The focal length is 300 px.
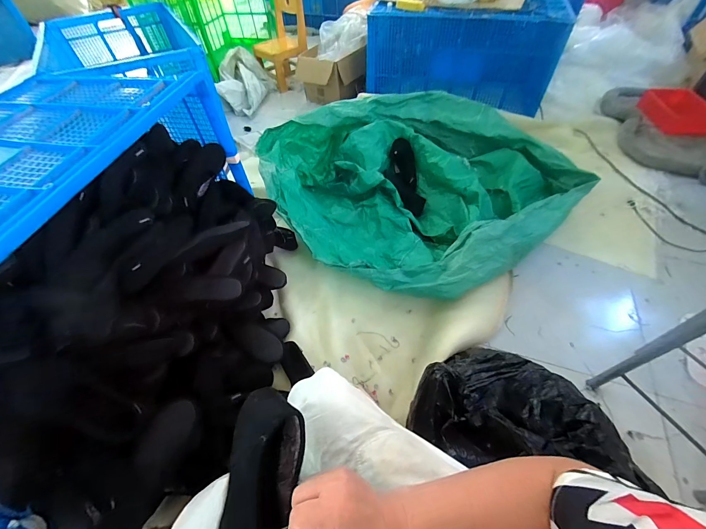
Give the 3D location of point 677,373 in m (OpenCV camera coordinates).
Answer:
(1.051, 0.354, 0.986)

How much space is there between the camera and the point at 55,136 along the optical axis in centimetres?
69.9

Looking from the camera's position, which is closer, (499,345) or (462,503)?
(462,503)

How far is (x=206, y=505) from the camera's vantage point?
42.7cm

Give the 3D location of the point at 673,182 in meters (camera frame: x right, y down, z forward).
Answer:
(1.614, -0.412, 1.533)

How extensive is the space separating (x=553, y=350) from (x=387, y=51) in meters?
1.739

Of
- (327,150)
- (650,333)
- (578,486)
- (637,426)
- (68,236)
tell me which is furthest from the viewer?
(327,150)

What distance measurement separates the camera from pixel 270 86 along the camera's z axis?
220.6 cm

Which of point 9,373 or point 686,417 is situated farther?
point 686,417

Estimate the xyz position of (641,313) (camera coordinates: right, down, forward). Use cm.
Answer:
(108.7, 18.3, 114.7)

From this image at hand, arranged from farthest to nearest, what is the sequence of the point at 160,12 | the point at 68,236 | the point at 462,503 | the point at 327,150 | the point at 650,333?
1. the point at 160,12
2. the point at 327,150
3. the point at 650,333
4. the point at 68,236
5. the point at 462,503

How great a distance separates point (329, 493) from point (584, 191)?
56.55 inches

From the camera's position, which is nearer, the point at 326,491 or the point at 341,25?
the point at 326,491

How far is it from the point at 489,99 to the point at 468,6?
18.27 inches

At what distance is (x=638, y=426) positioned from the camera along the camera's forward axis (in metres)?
0.859

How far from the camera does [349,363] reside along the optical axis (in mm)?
989

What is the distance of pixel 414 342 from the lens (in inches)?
40.41

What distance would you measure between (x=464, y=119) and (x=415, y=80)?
56.3 cm

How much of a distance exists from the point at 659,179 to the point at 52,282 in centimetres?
240.9

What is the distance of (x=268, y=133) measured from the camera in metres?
1.415

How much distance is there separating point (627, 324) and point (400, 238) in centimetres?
87.8

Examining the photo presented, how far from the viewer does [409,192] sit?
135.6cm

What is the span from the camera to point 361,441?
0.453 m
